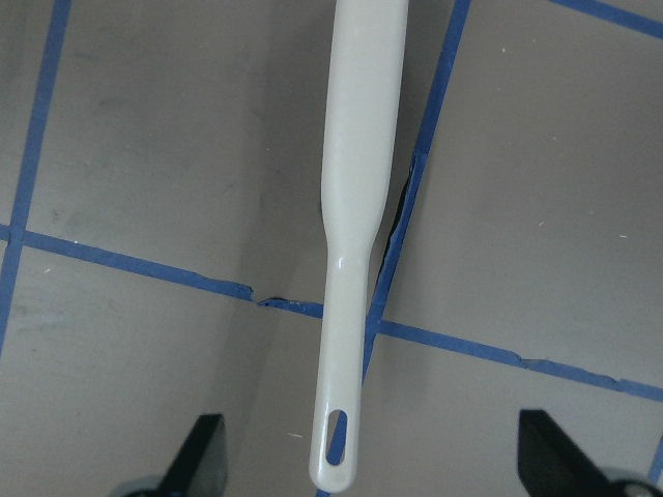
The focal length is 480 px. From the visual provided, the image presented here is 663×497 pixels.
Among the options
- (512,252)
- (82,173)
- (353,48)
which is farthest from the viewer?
(512,252)

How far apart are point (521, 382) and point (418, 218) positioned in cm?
14.1

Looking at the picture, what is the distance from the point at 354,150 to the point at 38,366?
0.832ft

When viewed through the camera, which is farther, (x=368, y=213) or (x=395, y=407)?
(x=395, y=407)

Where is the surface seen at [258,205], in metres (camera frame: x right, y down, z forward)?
(-0.052, -0.026, 0.313)

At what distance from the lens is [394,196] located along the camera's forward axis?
0.317 m

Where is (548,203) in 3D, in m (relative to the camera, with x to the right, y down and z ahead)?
(0.143, -0.028, 0.325)

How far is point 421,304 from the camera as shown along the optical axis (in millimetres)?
329

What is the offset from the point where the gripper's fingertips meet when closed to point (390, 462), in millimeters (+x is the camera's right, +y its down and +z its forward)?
(27, 96, 184)

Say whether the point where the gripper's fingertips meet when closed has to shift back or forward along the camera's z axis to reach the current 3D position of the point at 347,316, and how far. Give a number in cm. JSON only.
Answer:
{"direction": "forward", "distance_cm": 10.5}

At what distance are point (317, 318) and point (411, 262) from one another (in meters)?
0.074

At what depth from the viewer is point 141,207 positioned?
308 millimetres

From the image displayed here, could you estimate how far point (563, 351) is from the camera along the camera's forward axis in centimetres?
34.0

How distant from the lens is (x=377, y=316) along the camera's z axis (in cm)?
32.8

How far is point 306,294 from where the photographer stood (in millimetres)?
323

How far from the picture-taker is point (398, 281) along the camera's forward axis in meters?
0.326

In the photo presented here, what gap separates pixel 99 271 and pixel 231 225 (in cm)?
9.1

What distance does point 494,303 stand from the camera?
0.332 m

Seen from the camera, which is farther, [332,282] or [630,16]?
[630,16]

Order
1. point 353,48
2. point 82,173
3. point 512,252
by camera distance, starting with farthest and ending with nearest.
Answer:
point 512,252, point 82,173, point 353,48

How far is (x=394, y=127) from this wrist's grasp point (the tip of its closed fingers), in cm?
16.1

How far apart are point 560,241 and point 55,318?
0.344m

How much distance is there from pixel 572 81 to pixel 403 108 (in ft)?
0.374

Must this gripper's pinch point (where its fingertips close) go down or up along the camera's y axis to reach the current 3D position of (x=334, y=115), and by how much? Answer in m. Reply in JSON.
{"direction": "up", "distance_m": 0.130}

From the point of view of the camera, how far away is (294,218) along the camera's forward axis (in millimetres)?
316

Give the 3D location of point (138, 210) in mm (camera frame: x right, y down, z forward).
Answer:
(-129, -22, 309)
